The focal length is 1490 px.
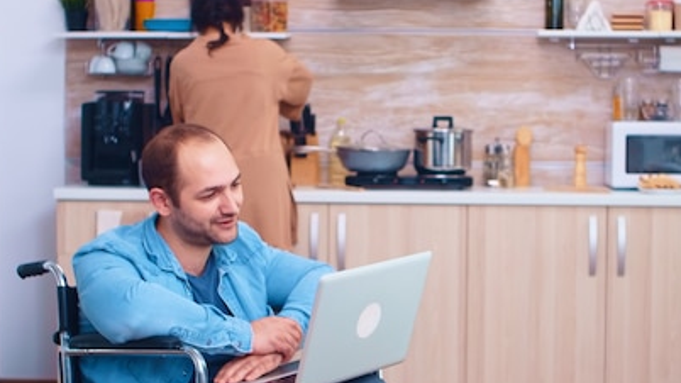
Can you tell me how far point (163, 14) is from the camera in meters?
5.56

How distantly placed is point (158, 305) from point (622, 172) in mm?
2879

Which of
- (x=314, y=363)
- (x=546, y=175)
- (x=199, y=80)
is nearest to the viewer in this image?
(x=314, y=363)

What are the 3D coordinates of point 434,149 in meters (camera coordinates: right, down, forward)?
(0.33, -0.15, 5.22)

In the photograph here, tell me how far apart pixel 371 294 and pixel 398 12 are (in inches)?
118

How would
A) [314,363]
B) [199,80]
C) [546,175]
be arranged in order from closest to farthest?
[314,363]
[199,80]
[546,175]

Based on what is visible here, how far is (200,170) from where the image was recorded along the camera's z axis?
9.36ft

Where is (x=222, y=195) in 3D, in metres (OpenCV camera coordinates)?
(-0.23, 0.01, 2.86)

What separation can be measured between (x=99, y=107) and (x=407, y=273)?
2722mm

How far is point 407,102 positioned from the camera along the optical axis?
18.1ft

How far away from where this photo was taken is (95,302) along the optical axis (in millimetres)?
2709

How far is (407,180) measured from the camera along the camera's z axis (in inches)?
204

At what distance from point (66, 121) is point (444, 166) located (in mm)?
1464

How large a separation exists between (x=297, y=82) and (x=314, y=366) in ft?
7.58

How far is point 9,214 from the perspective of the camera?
18.6ft

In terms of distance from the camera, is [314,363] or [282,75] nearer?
[314,363]

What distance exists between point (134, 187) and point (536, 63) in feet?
5.03

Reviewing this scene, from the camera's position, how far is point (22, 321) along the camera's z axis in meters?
5.70

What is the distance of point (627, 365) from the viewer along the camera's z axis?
508 centimetres

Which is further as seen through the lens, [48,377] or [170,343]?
[48,377]

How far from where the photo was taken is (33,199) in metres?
5.65

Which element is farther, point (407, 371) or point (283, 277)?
point (407, 371)

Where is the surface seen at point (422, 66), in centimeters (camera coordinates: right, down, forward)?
(30, -46, 552)
